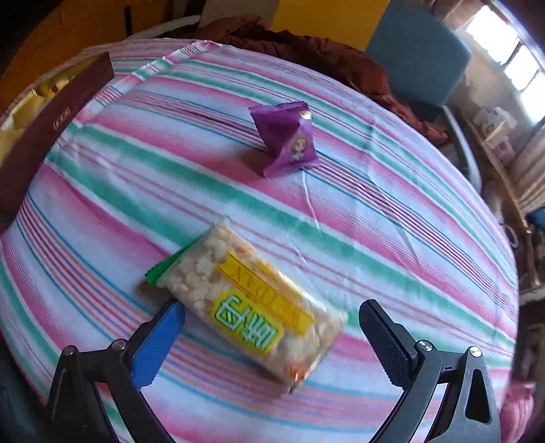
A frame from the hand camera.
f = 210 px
the spot at (98, 314) distance from lens (m): 0.09
the spot at (331, 361) distance from lens (m): 0.12
the spot at (148, 209) distance from lens (m): 0.13
the spot at (148, 285) distance from lens (m): 0.11
